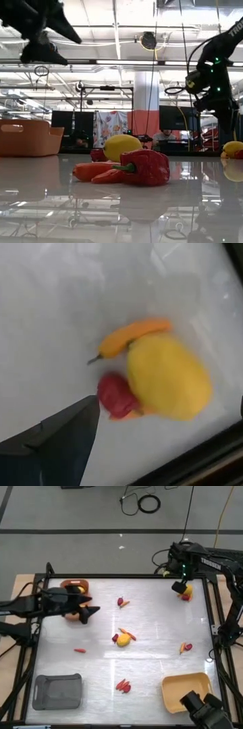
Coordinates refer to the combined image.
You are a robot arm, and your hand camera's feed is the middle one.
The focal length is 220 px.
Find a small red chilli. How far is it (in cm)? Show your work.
Location: (117, 395)
Edge pixels: (103, 375), (127, 414)
Size in the image = √((127 - 103)² + (414 - 375)²) = 46 px
Actual size ≈ 3.7 cm
Distance from the camera = focal length · actual size / size in the image = 220 · 3.7 / 46 = 17.7 cm
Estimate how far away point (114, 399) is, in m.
0.173
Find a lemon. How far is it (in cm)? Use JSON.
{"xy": [167, 376], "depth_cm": 14.1}
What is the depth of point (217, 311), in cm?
16.5
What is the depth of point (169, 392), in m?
0.143
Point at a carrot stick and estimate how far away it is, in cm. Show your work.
Location: (133, 333)
Edge pixels: (97, 351), (165, 319)
Size in the image = √((165 - 97)² + (351 - 319)²) = 75 px
Actual size ≈ 5.5 cm
Distance from the camera = focal length · actual size / size in the image = 220 · 5.5 / 75 = 16.1 cm
